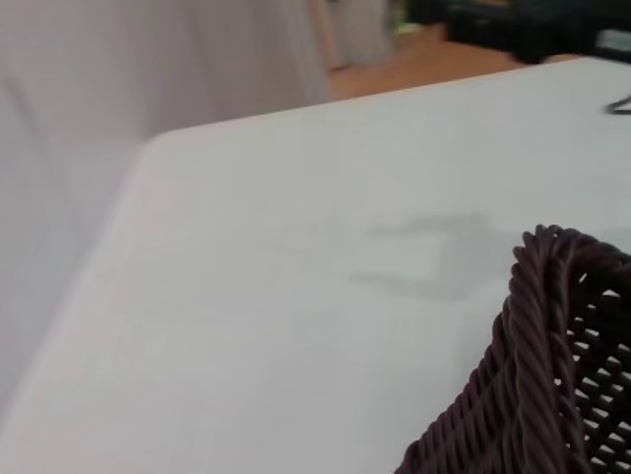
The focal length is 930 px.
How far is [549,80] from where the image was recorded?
0.95m

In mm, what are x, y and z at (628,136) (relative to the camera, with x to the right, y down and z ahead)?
(280, -89, 835)

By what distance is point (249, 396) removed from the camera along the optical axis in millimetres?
700

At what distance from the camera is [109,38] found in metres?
1.05

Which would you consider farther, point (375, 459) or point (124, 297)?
point (124, 297)

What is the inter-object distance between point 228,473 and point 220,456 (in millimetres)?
18

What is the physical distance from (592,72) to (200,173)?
0.42 meters

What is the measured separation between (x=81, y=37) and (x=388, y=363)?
51.5 cm

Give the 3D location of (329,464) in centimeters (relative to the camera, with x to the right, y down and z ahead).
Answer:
(0.9, 15.4, 62.3)

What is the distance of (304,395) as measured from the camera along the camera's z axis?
2.244ft

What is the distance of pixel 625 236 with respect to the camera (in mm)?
729

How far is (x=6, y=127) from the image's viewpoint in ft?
2.69

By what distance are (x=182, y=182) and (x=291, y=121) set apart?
0.14 meters

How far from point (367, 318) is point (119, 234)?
0.33 metres

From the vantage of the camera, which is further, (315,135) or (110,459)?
(315,135)

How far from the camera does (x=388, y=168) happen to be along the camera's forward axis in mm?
907

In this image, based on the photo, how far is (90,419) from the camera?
72.8 cm

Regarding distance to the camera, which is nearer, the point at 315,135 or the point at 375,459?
the point at 375,459

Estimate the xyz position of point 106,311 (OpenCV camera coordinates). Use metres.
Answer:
(-0.189, 0.067, 0.845)

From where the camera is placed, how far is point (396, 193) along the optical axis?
867 mm

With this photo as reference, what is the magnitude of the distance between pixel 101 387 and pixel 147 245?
19.8cm
